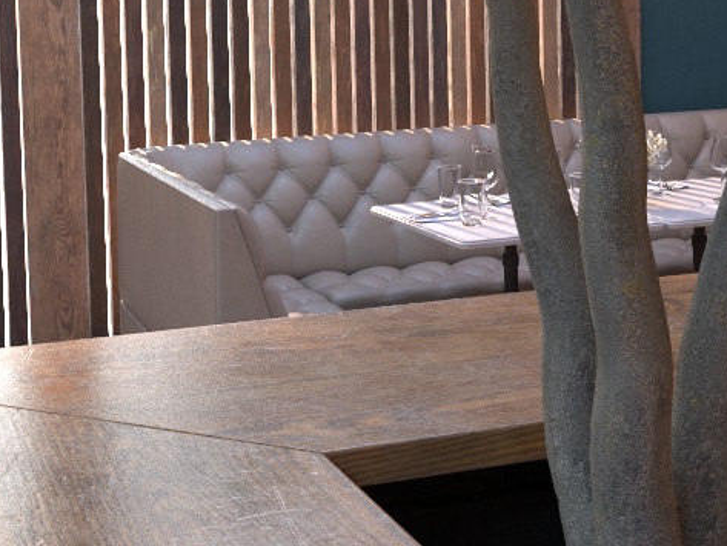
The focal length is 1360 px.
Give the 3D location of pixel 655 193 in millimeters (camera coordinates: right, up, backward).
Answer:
(1141, 319, -5438)

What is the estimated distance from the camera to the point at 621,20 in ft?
4.22

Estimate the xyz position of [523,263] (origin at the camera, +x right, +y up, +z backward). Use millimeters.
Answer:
(680, 46, -5941)

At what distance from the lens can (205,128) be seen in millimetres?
5911

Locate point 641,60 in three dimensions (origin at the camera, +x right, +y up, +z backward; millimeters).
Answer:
(1368, 1042, -6721)

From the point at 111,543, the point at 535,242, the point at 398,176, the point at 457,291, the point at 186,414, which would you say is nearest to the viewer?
the point at 111,543

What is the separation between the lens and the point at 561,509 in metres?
1.57

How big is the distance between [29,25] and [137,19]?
46 cm

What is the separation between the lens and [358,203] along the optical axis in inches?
235

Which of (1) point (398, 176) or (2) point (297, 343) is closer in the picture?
(2) point (297, 343)

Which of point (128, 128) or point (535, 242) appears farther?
point (128, 128)

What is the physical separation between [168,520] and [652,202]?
4.06 m

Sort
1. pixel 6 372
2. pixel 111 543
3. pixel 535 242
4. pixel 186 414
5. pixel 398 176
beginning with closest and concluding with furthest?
pixel 111 543 < pixel 535 242 < pixel 186 414 < pixel 6 372 < pixel 398 176

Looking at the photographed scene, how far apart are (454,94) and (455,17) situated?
1.17 ft

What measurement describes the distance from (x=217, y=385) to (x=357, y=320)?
15.8 inches

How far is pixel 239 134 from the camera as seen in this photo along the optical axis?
598cm

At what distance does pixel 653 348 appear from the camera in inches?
54.8

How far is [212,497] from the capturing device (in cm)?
153

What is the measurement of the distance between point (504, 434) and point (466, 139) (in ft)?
14.7

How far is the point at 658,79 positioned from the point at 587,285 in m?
5.61

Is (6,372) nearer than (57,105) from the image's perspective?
Yes

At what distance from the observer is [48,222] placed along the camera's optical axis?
5726 mm

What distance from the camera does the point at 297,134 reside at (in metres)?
6.08
